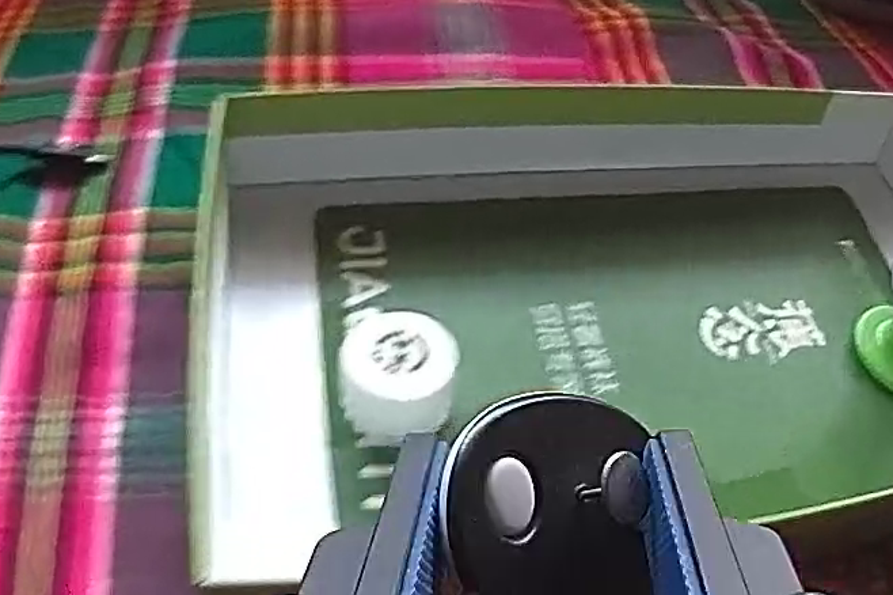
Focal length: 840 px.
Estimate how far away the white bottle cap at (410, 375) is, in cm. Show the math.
Actual span ≈ 2.6 cm
Opposite edges: (339, 375), (455, 375)
Apparent span = 455 − 339 = 116 px
Depth = focal length × actual span / apparent span = 840 × 2.6 / 116 = 18.8 cm
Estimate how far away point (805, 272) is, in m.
0.261
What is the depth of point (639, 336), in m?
0.232
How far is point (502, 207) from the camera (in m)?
0.259
